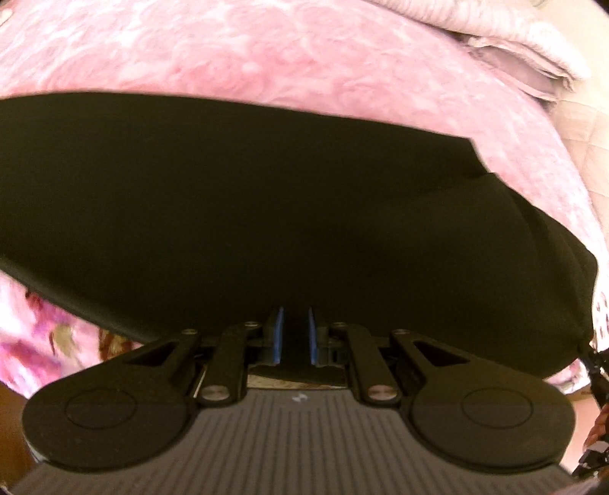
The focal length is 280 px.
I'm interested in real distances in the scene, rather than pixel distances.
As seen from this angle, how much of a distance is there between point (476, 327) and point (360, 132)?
7.51 inches

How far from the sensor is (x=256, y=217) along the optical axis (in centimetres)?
18.3

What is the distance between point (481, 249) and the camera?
8.21 inches

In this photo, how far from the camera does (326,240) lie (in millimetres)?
186

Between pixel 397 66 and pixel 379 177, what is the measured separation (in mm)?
294

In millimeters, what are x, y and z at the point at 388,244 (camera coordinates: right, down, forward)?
(63, 1, 195)

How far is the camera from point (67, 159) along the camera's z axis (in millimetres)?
168

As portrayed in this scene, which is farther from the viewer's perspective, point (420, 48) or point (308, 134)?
point (420, 48)

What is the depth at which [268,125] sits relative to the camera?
0.221 metres

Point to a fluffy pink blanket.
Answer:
(305, 57)

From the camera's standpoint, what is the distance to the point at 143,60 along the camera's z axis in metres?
0.243

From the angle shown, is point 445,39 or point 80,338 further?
point 445,39

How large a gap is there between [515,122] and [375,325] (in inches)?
24.80

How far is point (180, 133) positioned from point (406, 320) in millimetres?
218

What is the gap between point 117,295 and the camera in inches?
5.50

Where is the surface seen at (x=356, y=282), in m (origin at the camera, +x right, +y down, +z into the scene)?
(0.036, 0.025, 0.180)

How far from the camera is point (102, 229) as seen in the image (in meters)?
0.152

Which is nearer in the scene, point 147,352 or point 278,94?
point 147,352
